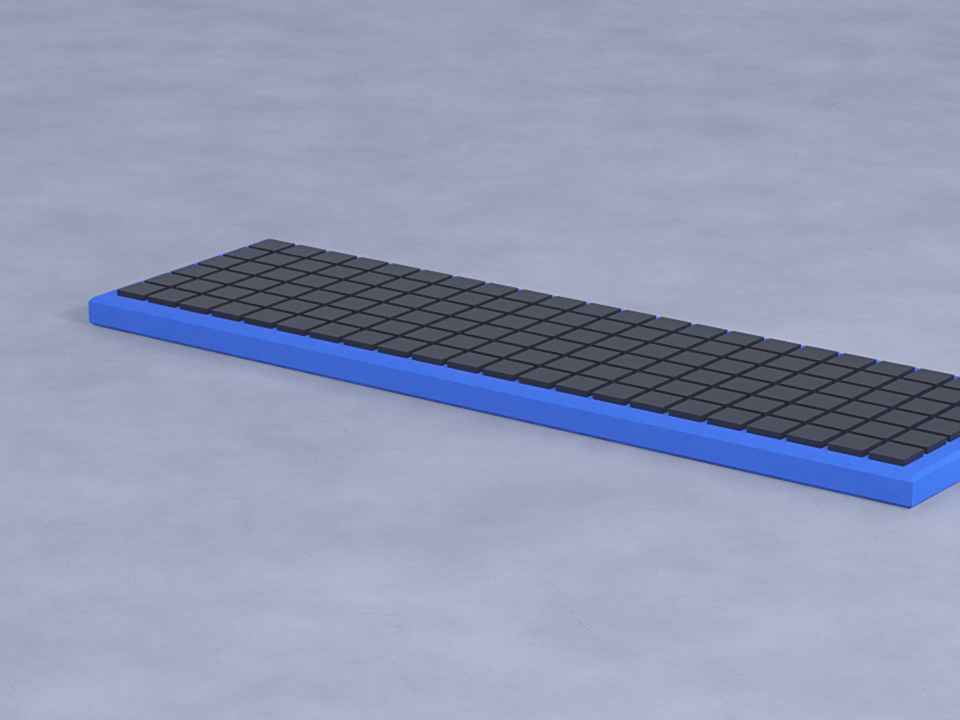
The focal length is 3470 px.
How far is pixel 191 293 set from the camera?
1.600 meters

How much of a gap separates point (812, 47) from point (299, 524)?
928 mm

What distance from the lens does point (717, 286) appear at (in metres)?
1.672

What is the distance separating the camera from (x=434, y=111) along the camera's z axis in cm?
202.7

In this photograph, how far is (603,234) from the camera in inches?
69.44

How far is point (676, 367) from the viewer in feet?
4.888

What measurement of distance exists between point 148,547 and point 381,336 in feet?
0.781

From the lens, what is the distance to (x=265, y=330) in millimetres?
1553

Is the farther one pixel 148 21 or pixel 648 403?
pixel 148 21

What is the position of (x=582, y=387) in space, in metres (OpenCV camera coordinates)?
(0.043, 0.012, 1.463)

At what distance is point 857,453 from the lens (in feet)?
4.544

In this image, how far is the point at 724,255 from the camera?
1.725 metres

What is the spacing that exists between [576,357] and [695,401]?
7.9 centimetres

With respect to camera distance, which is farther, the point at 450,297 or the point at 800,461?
the point at 450,297

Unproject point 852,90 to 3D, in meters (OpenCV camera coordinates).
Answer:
(0.223, -0.161, 2.079)

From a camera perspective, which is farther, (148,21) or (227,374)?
(148,21)

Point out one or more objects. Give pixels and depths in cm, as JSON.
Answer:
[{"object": "keyboard", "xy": [564, 366], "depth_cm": 149.1}]

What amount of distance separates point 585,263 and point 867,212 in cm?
17.9
